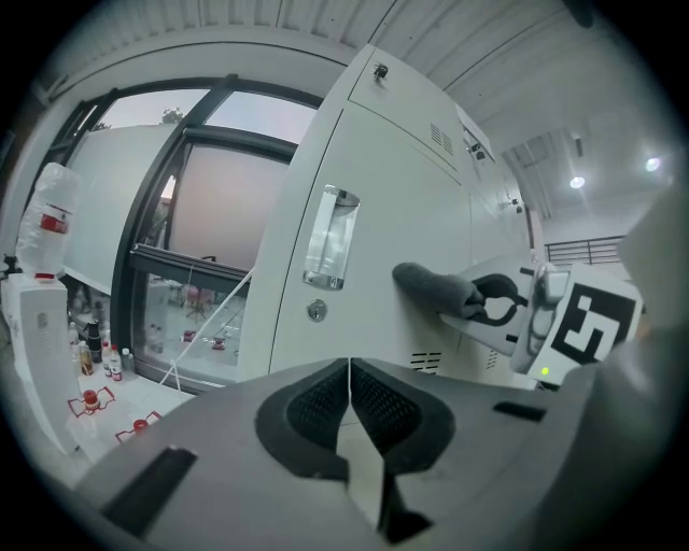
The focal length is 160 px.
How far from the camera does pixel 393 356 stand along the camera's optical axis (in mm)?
185

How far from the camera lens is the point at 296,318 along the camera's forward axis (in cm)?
14.4

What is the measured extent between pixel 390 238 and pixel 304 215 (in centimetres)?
10.1

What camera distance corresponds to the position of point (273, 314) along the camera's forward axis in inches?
5.38

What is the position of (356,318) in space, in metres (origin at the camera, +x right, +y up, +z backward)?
(0.011, -0.044, -0.167)

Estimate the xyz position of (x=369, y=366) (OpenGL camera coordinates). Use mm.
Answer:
(14, -55, -92)

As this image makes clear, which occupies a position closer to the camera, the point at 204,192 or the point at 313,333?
the point at 313,333

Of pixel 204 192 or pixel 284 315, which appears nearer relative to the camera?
pixel 284 315

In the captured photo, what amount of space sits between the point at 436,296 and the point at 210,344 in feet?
5.257

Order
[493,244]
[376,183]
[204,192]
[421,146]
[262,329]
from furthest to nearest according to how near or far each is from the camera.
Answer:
1. [204,192]
2. [493,244]
3. [421,146]
4. [376,183]
5. [262,329]

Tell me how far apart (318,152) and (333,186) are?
4.8cm

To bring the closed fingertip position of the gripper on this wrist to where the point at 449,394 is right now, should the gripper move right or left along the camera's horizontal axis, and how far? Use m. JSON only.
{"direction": "right", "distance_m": 0.036}

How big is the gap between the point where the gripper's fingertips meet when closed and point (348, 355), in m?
0.061

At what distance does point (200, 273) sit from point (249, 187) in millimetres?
587

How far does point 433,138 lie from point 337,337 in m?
0.396

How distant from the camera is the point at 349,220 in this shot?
0.167 metres

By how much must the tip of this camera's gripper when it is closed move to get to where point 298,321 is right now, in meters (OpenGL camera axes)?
(-0.053, 0.012, -0.035)

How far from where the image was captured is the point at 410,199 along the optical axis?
203 mm

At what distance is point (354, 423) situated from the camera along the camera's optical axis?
162 mm

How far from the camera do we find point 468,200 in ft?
0.890

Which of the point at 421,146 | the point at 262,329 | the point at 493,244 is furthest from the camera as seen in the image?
the point at 493,244

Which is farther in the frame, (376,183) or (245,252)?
(245,252)

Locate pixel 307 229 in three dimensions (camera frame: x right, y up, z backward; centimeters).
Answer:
(-3.8, 4.5, -15.0)

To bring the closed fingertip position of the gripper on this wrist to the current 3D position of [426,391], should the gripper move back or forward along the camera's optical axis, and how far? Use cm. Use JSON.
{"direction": "back", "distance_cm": 5.1}

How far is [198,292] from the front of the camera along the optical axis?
92.2cm

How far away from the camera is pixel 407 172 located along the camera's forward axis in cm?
20.5

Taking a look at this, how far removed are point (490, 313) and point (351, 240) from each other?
36.7 cm
